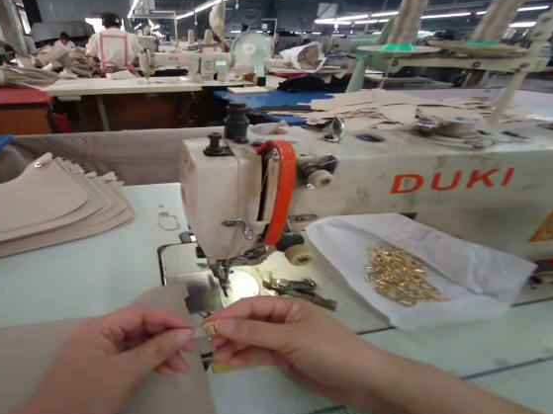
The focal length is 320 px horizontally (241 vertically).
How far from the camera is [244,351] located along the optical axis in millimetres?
262

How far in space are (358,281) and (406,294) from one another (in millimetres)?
46

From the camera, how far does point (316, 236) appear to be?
1.533ft

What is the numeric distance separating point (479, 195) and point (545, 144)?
0.077 m

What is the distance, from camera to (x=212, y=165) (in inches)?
8.09

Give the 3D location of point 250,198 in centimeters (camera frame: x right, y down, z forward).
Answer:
(-1.9, -0.8, 22.8)

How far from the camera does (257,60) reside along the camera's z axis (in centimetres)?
237.1

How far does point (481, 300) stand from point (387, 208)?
8.08 inches

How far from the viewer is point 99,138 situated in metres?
0.891

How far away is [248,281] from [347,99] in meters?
1.182

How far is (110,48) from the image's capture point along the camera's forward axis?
230.9 cm

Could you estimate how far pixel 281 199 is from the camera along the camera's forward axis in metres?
0.198

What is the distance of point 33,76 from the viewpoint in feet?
5.574

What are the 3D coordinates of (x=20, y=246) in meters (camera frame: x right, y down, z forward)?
(-0.318, 0.070, 0.351)

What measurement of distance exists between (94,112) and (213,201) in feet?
6.982

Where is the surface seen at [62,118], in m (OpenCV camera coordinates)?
(-1.113, -0.611, 1.427)

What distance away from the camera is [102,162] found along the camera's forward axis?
95.9 cm
